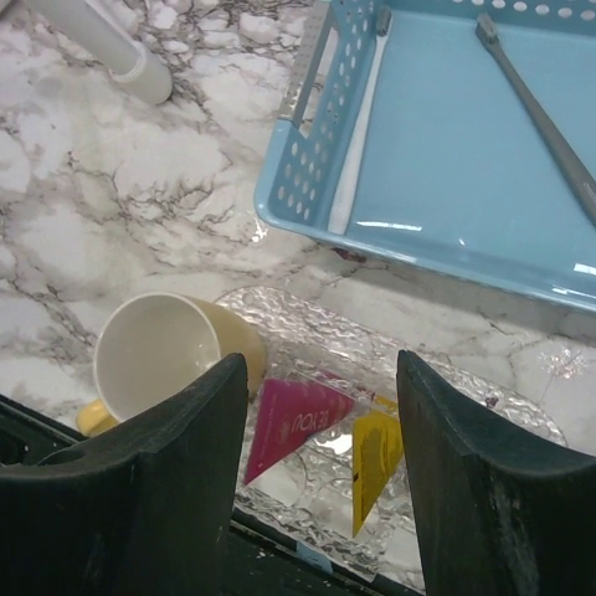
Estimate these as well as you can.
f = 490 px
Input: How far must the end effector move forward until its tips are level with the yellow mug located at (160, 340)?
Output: 11.0 cm
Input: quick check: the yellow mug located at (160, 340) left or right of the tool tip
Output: left
